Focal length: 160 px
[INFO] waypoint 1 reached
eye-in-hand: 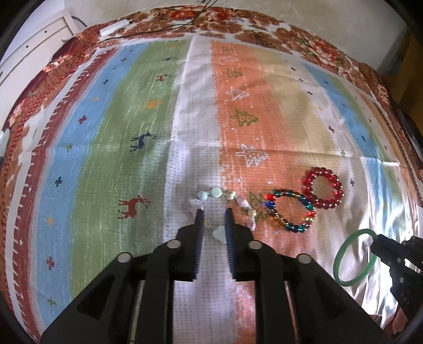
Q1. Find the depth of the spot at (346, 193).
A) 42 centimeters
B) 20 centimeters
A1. B

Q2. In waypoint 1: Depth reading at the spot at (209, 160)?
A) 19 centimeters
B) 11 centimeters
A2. A

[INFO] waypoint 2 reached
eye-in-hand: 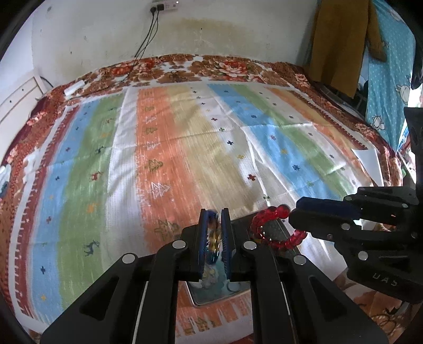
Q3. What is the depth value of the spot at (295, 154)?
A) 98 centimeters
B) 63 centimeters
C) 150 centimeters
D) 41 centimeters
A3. D

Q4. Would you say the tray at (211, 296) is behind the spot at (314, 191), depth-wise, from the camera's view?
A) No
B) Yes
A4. A

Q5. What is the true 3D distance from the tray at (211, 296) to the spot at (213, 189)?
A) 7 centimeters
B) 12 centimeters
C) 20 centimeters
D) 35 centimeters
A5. C

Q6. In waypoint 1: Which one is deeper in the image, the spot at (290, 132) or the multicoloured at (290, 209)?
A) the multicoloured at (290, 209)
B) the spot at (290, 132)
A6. B

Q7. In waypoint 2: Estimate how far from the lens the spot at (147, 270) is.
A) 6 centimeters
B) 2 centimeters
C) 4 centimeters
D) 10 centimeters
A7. A

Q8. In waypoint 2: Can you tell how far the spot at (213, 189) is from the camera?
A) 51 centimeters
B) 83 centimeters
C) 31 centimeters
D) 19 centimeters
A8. C

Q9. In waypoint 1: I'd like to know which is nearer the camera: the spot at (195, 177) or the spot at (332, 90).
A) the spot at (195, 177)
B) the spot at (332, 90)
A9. A

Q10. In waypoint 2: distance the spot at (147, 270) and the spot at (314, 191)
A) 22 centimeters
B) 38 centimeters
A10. B

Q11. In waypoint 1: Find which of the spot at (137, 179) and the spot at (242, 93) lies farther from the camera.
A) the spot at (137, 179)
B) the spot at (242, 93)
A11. B

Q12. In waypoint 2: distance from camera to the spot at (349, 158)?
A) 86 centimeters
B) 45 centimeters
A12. B

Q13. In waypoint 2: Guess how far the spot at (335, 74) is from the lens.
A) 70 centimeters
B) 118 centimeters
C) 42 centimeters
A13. A

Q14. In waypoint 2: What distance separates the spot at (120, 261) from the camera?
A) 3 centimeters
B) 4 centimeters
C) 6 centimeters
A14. C

